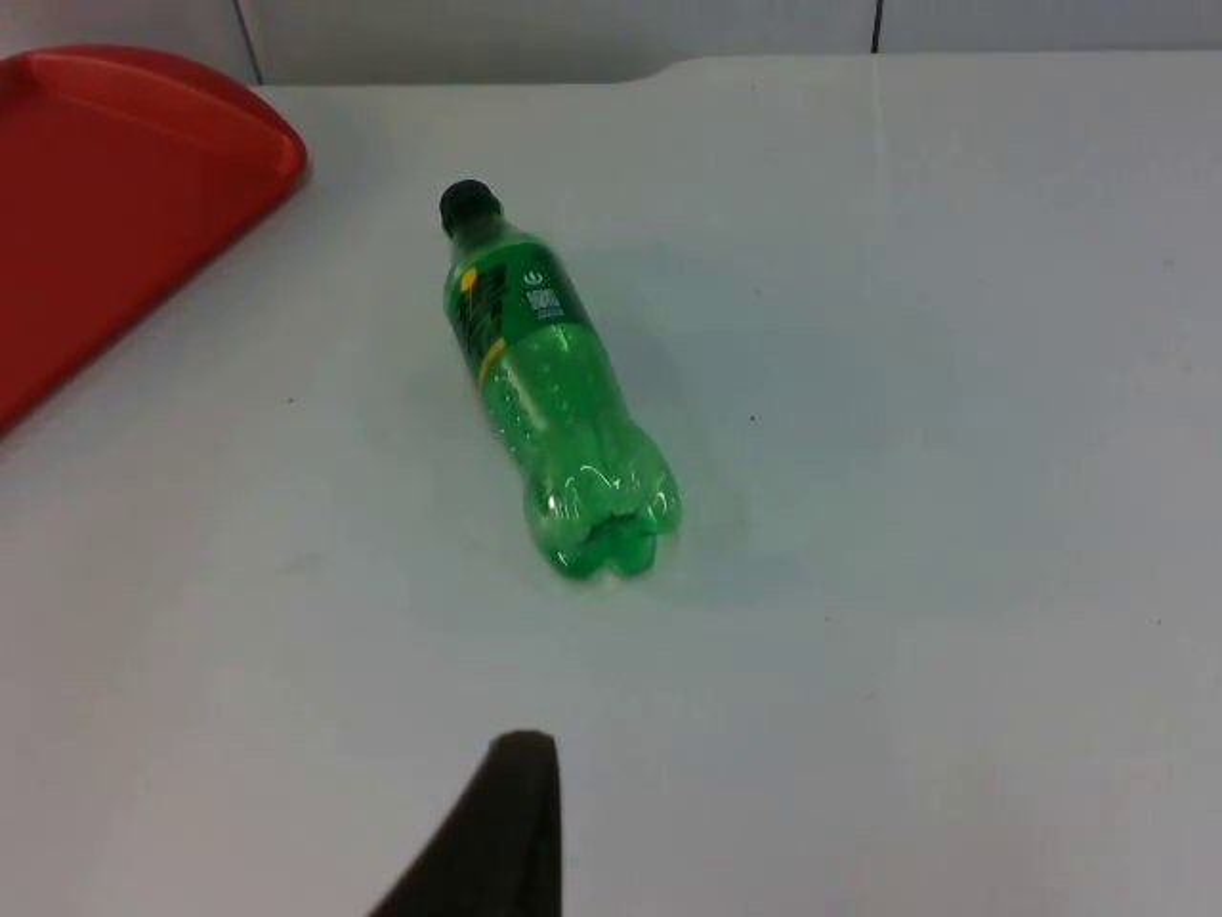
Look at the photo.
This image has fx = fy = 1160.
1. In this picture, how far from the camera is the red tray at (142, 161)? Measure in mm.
approx. 678 mm
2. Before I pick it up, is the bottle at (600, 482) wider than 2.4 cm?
yes
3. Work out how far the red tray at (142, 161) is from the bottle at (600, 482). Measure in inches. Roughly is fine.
approx. 16 in
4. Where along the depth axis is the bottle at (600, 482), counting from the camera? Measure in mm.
approx. 449 mm
